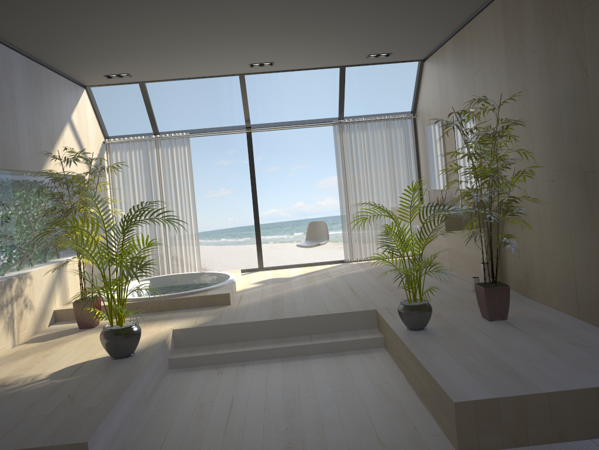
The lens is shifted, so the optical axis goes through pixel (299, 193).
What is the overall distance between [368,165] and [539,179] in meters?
3.51

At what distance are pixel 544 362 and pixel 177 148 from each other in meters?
5.68

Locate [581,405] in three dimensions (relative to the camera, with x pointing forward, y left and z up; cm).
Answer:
(265, -144, -108)

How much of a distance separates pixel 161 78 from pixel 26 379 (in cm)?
429

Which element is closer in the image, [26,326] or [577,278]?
[577,278]

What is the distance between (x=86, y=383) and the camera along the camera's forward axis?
3.39m

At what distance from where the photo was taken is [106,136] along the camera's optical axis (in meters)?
7.47

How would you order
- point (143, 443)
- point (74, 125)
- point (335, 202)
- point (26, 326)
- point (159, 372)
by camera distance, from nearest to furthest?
point (143, 443) → point (159, 372) → point (26, 326) → point (74, 125) → point (335, 202)

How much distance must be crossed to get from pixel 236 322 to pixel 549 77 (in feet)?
10.8

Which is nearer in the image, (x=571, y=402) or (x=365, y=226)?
(x=571, y=402)

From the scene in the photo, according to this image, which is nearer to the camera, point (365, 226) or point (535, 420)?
point (535, 420)

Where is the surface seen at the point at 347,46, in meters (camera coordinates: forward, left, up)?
(6.05, -0.56, 1.72)

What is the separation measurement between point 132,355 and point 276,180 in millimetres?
14102

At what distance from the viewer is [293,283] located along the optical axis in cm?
634

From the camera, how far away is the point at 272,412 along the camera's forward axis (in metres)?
3.32

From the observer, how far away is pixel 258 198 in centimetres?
1786

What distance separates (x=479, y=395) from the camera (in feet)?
8.77

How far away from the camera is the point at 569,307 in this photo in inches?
156

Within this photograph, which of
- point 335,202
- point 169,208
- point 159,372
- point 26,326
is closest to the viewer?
point 159,372

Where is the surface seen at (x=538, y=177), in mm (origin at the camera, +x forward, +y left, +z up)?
(4265, -1968, 132)

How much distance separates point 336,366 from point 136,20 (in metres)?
3.40

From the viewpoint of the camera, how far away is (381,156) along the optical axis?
25.1 ft

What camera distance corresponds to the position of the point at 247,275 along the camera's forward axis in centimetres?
730
